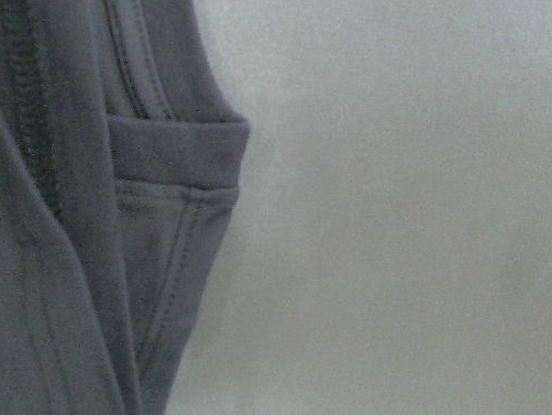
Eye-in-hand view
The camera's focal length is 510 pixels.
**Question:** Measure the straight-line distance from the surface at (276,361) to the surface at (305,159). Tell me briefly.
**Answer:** Close to 6.6 cm.

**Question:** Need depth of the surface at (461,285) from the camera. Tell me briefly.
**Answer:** About 19.0 cm from the camera.

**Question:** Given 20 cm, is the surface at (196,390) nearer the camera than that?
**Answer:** Yep.

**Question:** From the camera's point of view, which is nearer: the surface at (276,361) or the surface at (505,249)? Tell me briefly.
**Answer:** The surface at (276,361) is closer to the camera.

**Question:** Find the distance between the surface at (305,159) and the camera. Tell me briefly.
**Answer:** Roughly 16.2 cm.

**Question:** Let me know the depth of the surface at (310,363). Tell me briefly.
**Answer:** Roughly 17.1 cm from the viewpoint.

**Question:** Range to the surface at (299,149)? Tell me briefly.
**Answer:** Close to 16.1 cm.

